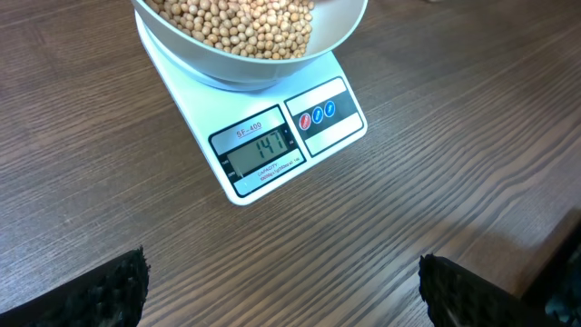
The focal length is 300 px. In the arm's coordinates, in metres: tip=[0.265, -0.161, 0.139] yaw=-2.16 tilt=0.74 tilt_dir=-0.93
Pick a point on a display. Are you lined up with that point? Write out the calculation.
Display: pixel (247, 158)
Where the gripper would land if it went straight down: (232, 247)
Gap right in the image ≈ 0.005 m
Gap up in the image ≈ 0.070 m
Image right, in the arm's axes = (cos(yaw), sin(yaw)) = (cos(-2.16), sin(-2.16)) = (-0.556, -0.831)
Image up, in the arm's axes = (-sin(yaw), cos(yaw)) = (0.831, -0.556)
Move = gap right · image right + gap up · image up = 0.005 · (-0.556, -0.831) + 0.070 · (0.831, -0.556) = (0.055, -0.043) m
New position = tip + move = (0.265, -0.161) + (0.055, -0.043) = (0.320, -0.204) m
Distance to move = √(0.055² + (-0.043)²) = 0.070 m
Lined up (within 0.02 m)? 0.070 ≥ 0.02, so no
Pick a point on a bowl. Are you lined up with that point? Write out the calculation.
Bowl: pixel (338, 14)
Where the gripper would land if it went straight down: (232, 247)
Gap right in the image ≈ 0.060 m
Gap up in the image ≈ 0.175 m
Image right, in the arm's axes = (cos(yaw), sin(yaw)) = (cos(-2.16), sin(-2.16)) = (-0.556, -0.831)
Image up, in the arm's axes = (-sin(yaw), cos(yaw)) = (0.831, -0.556)
Move = gap right · image right + gap up · image up = 0.060 · (-0.556, -0.831) + 0.175 · (0.831, -0.556) = (0.112, -0.147) m
New position = tip + move = (0.265, -0.161) + (0.112, -0.147) = (0.377, -0.308) m
Distance to move = √(0.112² + (-0.147)²) = 0.185 m
Lined up (within 0.02 m)? 0.185 ≥ 0.02, so no
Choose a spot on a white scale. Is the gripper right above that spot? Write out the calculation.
White scale: pixel (269, 131)
Where the gripper would land if it went straight down: (232, 247)
Gap right in the image ≈ 0.022 m
Gap up in the image ≈ 0.095 m
Image right, in the arm's axes = (cos(yaw), sin(yaw)) = (cos(-2.16), sin(-2.16)) = (-0.556, -0.831)
Image up, in the arm's axes = (-sin(yaw), cos(yaw)) = (0.831, -0.556)
Move = gap right · image right + gap up · image up = 0.022 · (-0.556, -0.831) + 0.095 · (0.831, -0.556) = (0.067, -0.071) m
New position = tip + move = (0.265, -0.161) + (0.067, -0.071) = (0.332, -0.232) m
Distance to move = √(0.067² + (-0.071)²) = 0.098 m
Lined up (within 0.02 m)? 0.098 ≥ 0.02, so no
